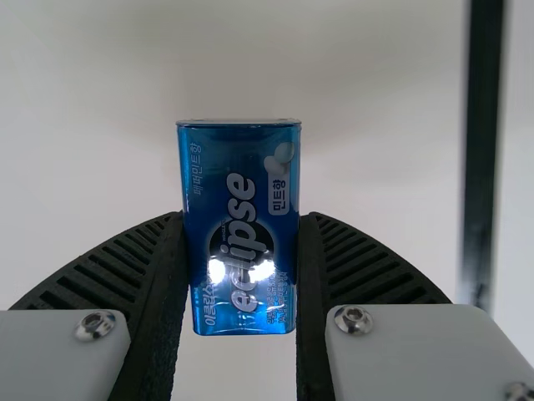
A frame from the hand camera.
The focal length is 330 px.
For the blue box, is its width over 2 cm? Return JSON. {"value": true}
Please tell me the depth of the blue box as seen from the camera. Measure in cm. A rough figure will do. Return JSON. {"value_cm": 10}
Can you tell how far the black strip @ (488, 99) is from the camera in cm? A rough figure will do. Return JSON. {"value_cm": 16}
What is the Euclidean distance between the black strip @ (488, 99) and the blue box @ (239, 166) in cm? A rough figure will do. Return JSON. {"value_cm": 14}
